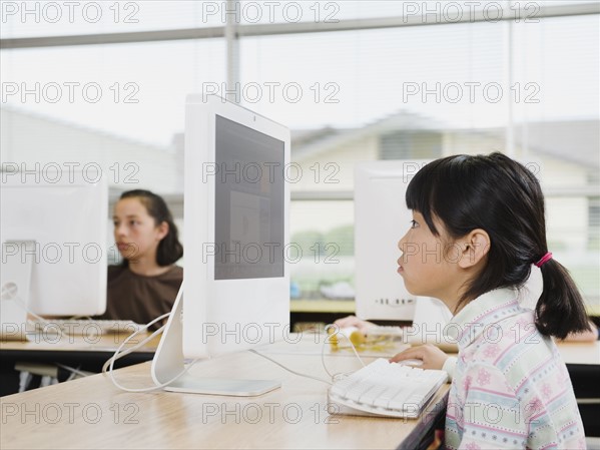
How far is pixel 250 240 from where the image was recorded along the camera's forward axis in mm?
1350

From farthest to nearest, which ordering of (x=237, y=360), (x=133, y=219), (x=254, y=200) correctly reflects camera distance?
1. (x=133, y=219)
2. (x=237, y=360)
3. (x=254, y=200)

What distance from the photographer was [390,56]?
3933 millimetres

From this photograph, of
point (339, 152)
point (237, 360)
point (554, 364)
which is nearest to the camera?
point (554, 364)

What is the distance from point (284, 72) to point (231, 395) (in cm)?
302

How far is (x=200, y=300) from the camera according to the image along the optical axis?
45.4 inches

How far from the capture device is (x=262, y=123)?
141cm

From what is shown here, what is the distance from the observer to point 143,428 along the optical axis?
100 cm

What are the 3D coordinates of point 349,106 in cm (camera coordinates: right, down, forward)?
(27, -65, 395)

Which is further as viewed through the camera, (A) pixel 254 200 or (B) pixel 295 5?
(B) pixel 295 5

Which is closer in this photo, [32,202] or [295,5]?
[32,202]

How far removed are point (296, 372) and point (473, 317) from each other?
54 centimetres

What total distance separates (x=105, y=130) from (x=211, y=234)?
10.6 feet

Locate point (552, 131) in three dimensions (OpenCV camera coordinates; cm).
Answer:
(131, -48, 371)

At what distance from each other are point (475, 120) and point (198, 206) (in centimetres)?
294

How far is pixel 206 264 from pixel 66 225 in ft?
3.48

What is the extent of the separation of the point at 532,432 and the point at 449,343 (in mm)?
862

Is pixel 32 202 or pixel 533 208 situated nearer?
pixel 533 208

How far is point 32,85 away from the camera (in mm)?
4329

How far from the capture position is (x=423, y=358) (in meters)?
1.50

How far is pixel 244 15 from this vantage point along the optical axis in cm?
413

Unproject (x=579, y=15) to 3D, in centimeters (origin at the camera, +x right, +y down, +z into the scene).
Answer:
(146, -109, 373)

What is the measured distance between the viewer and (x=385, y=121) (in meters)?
3.91
